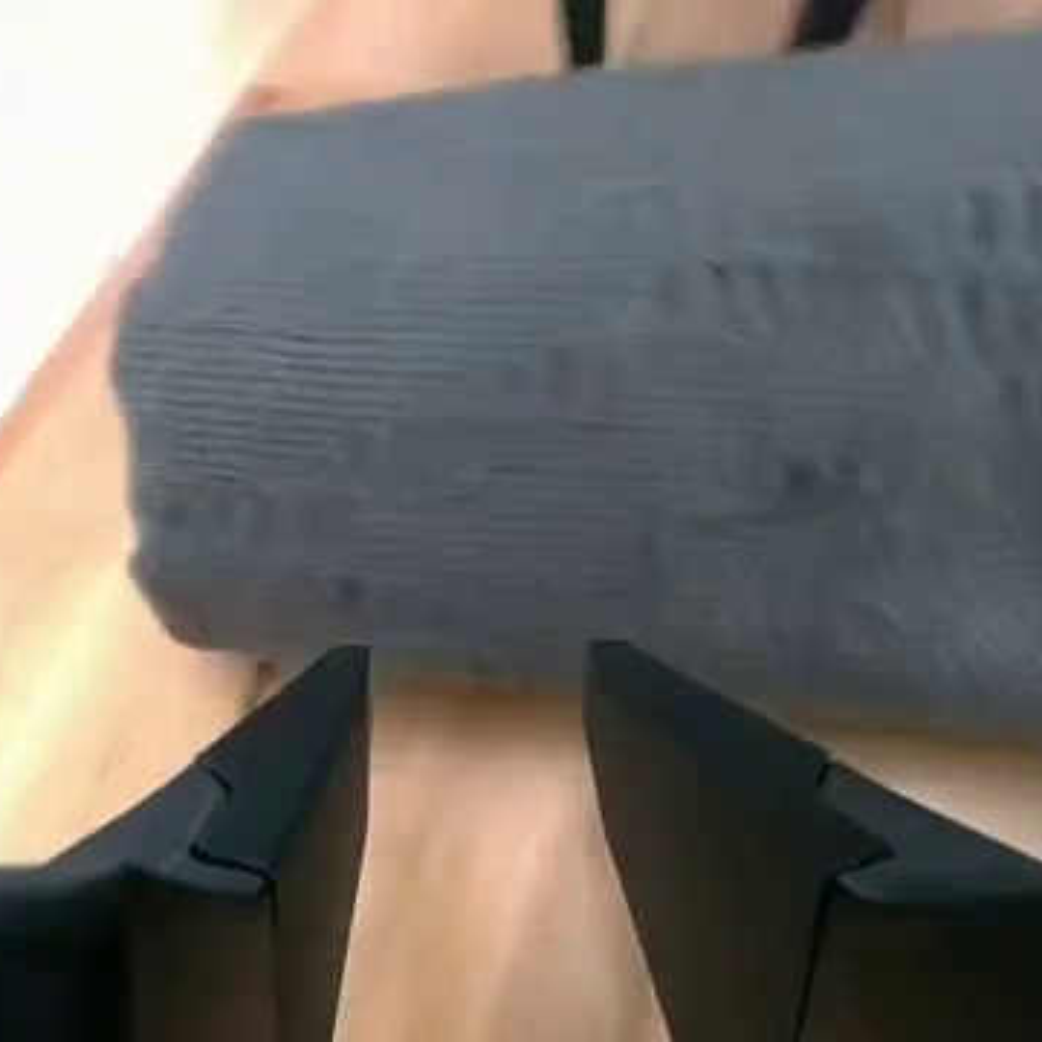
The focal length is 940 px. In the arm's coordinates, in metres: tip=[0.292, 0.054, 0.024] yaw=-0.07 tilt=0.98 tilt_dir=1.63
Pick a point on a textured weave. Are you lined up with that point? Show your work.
Textured weave: at (780, 366)
Going straight down, the gripper lands at: (518, 792)
Gap right in the picture ~ 0.039 m
Gap up in the picture ~ 0.036 m
Picture right, in the arm's axes = (cos(yaw), sin(yaw)) = (cos(-0.07), sin(-0.07)) = (0.998, -0.070)
Picture up, in the arm's axes = (-sin(yaw), cos(yaw)) = (0.070, 0.998)
Move = gap right * picture right + gap up * picture up = 0.039 * (0.998, -0.070) + 0.036 * (0.070, 0.998) = (0.041, 0.033) m
Target = tip + move = (0.292, 0.054) + (0.041, 0.033) = (0.333, 0.087) m
Distance to move = sqrt(0.041**2 + 0.033**2) = 0.053 m
Lined up (within 0.02 m)? 0.053 >= 0.02, so no
